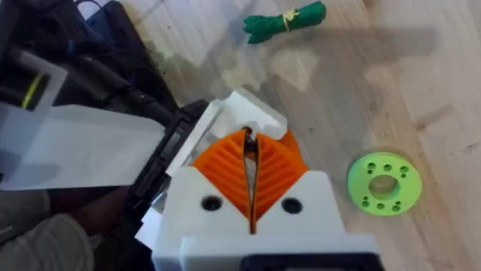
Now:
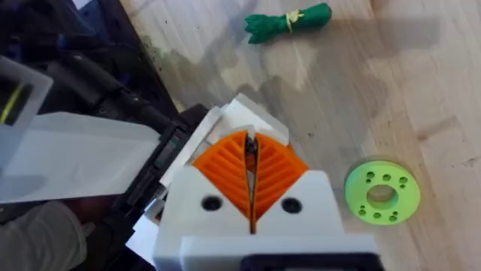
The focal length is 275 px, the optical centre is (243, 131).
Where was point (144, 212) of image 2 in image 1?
[152, 204]
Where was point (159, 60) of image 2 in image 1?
[163, 64]
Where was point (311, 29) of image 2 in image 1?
[307, 27]
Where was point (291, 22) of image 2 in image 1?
[288, 21]
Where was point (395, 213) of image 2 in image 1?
[398, 203]
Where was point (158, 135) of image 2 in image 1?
[163, 128]
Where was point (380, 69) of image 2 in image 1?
[376, 63]
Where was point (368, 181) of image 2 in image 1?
[370, 172]
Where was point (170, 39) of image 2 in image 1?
[173, 43]
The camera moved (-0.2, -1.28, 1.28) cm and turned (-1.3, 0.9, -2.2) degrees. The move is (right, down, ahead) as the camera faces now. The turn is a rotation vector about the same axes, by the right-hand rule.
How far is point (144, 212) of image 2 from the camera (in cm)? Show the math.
In image 1: (152, 204)
Lens distortion: small
Without the rotation = (152, 204) rotated by (1.3, -0.9, 2.2) degrees = (145, 194)
Parallax in y = 194 - 212 = -18 px
Pixels from centre = 194 - 131 = 63 px
Depth = (focal length * move down - pixels from centre * move ahead) / parallax = (275 * (-1.28) - 63 * 1.28) / (-18) = (-352 - 80.64) / (-18) = -432.64 / (-18) = 24.0 cm
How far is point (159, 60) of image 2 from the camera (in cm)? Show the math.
In image 1: (163, 64)
Lens distortion: small
Without the rotation = (163, 64) rotated by (1.3, -0.9, 2.2) degrees = (161, 54)
Parallax in y = 54 - 60 = -6 px, too small to triangulate
Estimated depth ≈ 40.7 cm
